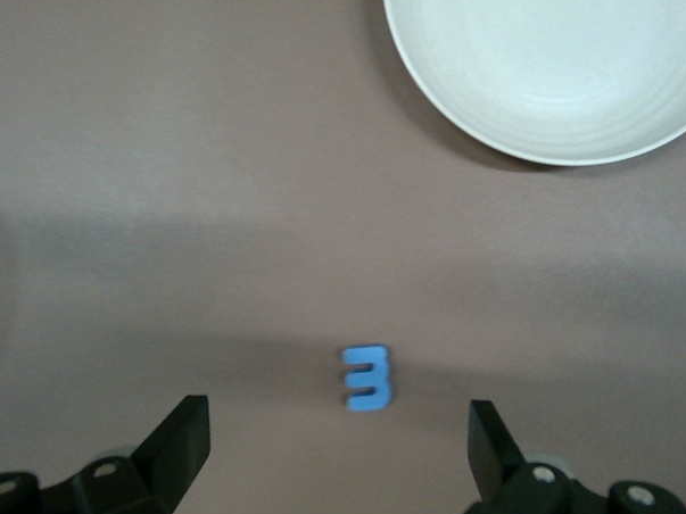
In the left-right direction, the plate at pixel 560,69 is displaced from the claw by 0.118 m right.
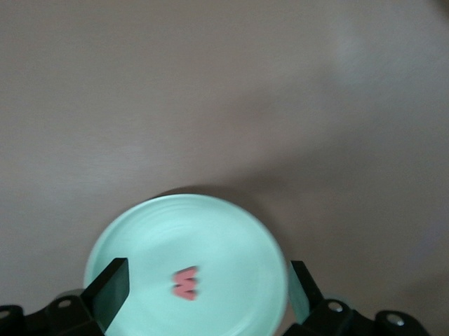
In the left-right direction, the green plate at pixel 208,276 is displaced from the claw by 0.010 m left.
